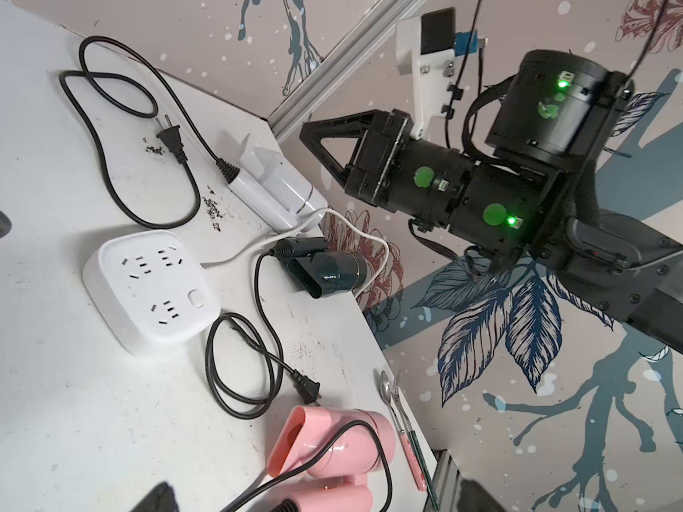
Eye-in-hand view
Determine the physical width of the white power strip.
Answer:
0.095 meters
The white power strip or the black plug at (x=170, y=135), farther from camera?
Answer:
The black plug
